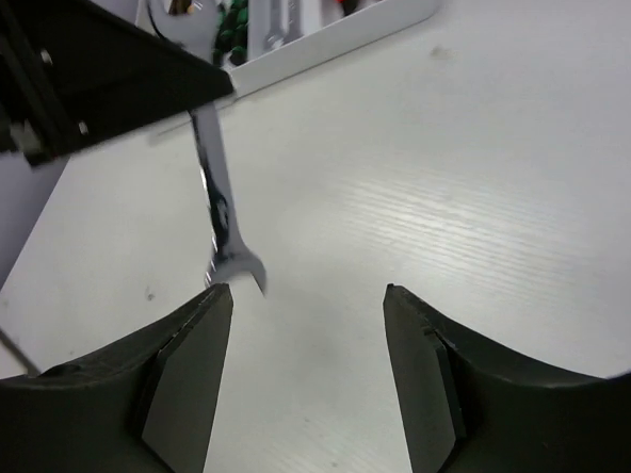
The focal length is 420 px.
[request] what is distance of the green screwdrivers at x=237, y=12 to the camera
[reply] around 19.6 inches
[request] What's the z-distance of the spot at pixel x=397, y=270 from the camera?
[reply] around 12.4 inches
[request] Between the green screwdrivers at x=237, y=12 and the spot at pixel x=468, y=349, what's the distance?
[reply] around 20.5 inches
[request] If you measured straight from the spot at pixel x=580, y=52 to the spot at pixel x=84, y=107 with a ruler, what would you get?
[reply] around 13.0 inches
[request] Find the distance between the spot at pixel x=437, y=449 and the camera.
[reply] around 3.5 inches
